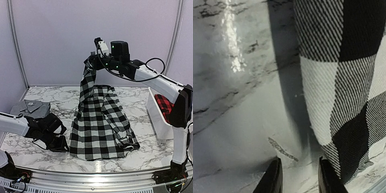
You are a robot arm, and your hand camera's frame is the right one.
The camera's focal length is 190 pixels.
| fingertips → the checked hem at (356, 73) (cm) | 6 |
